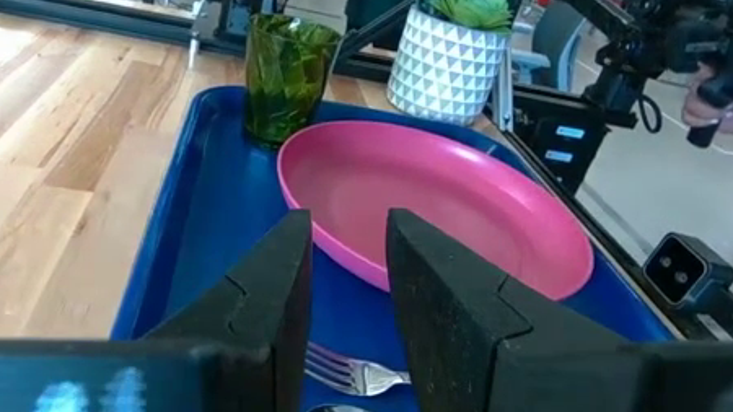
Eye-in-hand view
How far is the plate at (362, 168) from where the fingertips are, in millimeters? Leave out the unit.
384

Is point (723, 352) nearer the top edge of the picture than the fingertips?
no

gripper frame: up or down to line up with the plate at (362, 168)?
down

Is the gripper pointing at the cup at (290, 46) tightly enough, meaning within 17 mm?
no

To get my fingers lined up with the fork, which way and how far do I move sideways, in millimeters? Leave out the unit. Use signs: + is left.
-18

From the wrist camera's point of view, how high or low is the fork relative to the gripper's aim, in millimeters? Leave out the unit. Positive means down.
167

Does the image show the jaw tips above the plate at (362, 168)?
no

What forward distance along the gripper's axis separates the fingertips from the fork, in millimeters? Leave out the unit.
134

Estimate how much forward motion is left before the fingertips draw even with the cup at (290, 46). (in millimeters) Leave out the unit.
381

